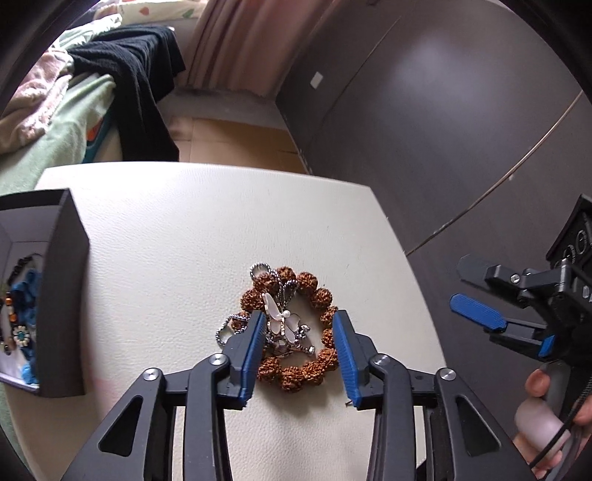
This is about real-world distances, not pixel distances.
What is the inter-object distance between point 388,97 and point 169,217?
2.681 ft

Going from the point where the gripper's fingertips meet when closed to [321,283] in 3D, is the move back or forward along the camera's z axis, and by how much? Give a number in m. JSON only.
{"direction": "forward", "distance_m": 0.070}

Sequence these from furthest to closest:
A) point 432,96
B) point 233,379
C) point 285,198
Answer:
point 432,96 > point 285,198 > point 233,379

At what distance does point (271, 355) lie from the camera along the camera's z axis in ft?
0.477

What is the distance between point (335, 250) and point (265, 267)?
0.079 m

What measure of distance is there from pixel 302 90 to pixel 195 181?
1250 millimetres

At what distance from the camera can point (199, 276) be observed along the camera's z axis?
0.511 feet

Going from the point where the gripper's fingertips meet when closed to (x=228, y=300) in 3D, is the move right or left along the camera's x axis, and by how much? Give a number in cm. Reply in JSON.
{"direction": "left", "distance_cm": 5.0}

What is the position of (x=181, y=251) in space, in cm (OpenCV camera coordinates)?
(-8.8, -0.5, 15.8)

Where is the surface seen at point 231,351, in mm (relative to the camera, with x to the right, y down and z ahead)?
(-27, 39, 86)

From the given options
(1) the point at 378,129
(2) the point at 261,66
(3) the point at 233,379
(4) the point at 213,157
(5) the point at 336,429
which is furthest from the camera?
(2) the point at 261,66

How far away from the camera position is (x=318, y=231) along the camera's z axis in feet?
0.759

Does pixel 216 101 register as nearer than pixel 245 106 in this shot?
Yes

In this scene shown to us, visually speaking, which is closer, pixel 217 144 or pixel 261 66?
pixel 217 144

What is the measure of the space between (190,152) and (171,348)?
917 millimetres

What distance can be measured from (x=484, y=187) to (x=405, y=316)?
456mm

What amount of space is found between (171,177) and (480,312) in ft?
0.994

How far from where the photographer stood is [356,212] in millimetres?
276

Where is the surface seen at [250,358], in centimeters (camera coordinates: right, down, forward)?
(-1.8, 4.0, 8.2)

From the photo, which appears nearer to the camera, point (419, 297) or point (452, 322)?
point (419, 297)

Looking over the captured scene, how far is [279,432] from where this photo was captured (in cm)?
12.2

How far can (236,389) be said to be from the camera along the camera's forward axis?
67 millimetres

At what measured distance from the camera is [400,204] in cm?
64.2

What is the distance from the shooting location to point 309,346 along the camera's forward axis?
166mm

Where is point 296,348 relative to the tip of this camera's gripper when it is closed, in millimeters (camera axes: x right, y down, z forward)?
(-1, 32, 27)

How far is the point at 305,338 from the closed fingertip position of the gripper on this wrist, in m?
0.047

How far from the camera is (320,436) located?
0.426ft
